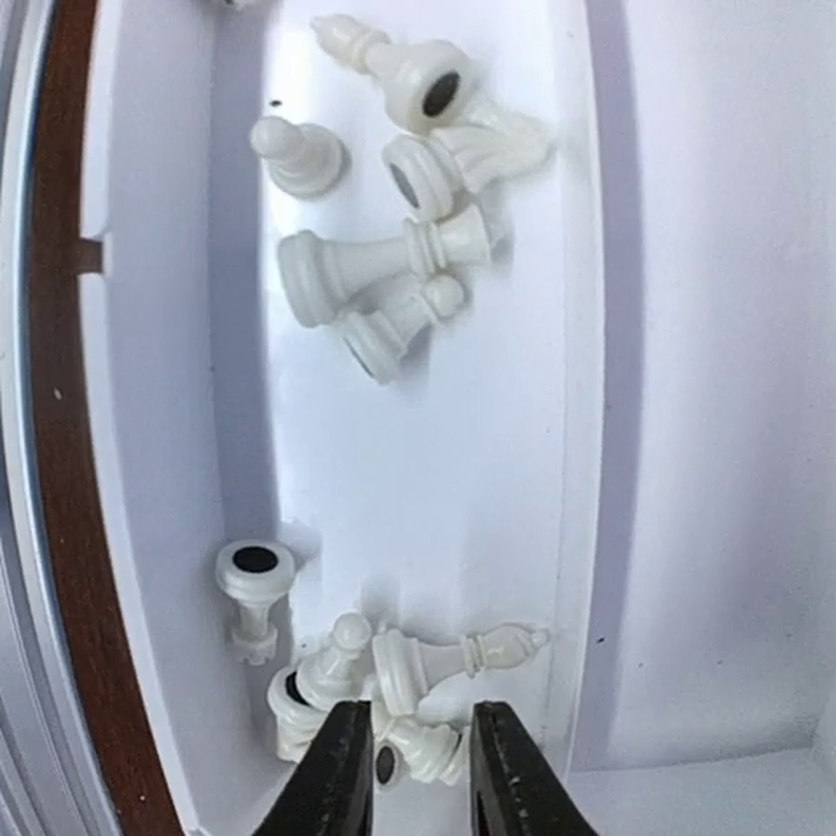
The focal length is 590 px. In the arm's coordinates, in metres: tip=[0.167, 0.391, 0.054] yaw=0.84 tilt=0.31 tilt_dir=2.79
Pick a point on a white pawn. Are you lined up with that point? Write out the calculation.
White pawn: at (304, 156)
Where the gripper would land: (439, 638)
Gap right in the image ≈ -0.023 m
Gap up in the image ≈ 0.103 m
Image right, in the arm's axes = (cos(yaw), sin(yaw)) = (cos(0.84), sin(0.84)) = (0.667, 0.745)
Image up, in the arm's axes = (-sin(yaw), cos(yaw)) = (-0.745, 0.667)
Move = gap right × image right + gap up × image up = -0.023 × (0.667, 0.745) + 0.103 × (-0.745, 0.667) = (-0.092, 0.052) m
Target = tip + move = (0.167, 0.391) + (-0.092, 0.052) = (0.075, 0.443) m
Length of the move = √((-0.092)² + 0.052²) = 0.106 m
Lined up (within 0.02 m)? 0.106 ≥ 0.02, so no
